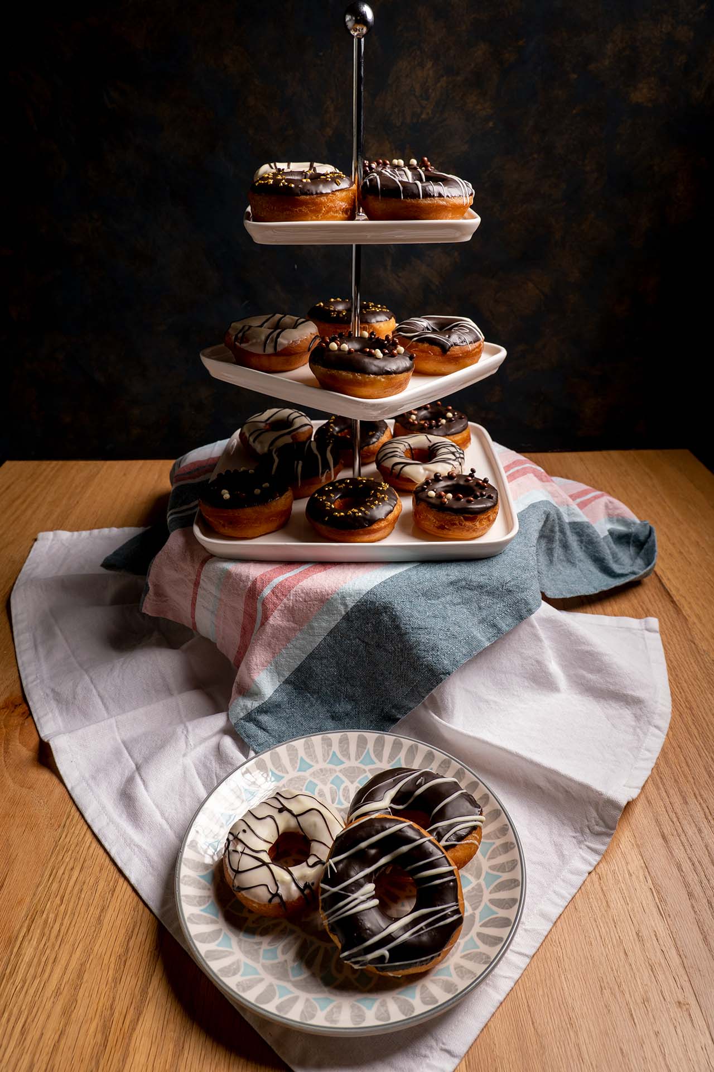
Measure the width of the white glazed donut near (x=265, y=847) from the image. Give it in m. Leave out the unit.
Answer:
0.077
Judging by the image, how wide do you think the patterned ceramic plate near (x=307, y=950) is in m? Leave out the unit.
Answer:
0.206
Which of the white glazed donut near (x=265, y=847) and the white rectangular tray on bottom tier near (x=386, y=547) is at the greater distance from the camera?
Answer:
white rectangular tray on bottom tier
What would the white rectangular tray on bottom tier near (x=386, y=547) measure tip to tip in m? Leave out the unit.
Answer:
0.243
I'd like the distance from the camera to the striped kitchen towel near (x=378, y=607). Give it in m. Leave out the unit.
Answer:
0.805
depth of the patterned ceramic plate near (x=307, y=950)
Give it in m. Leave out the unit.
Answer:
0.645
